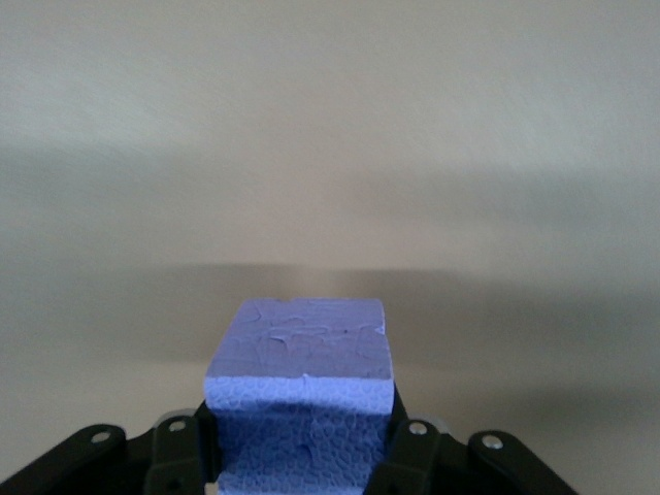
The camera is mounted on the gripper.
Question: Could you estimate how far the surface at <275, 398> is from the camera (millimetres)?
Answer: approx. 115 mm

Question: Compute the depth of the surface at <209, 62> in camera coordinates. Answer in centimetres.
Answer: approx. 22.1 cm

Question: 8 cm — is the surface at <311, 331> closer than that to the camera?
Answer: no

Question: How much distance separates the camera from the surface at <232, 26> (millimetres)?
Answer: approx. 217 mm

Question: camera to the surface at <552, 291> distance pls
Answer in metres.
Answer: approx. 0.260 m

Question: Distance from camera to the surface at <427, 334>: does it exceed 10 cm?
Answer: yes

